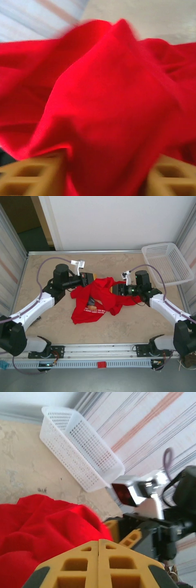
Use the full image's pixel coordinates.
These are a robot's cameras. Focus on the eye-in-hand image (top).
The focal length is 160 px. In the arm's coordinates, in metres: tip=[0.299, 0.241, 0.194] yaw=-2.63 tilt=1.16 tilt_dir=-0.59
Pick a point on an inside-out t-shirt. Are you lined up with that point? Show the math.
Inside-out t-shirt: pixel (108, 102)
Spot straight below the gripper: (100, 154)
Offset right in the picture: about 0.024 m
Offset up in the picture: about 0.019 m
Picture right, in the arm's axes = (cos(yaw), sin(yaw)) = (cos(-2.63), sin(-2.63)) = (-0.872, -0.490)
Picture up, in the arm's axes = (-sin(yaw), cos(yaw)) = (0.490, -0.872)
Move = offset right * picture right + offset up * picture up = 0.024 * (-0.872, -0.490) + 0.019 * (0.490, -0.872) = (-0.012, -0.028) m
Goal = tip + move = (0.299, 0.241) + (-0.012, -0.028) = (0.287, 0.213) m
Distance to move = sqrt((-0.012)^2 + (-0.028)^2) = 0.030 m
Lined up (within 0.02 m)? 0.030 >= 0.02, so no
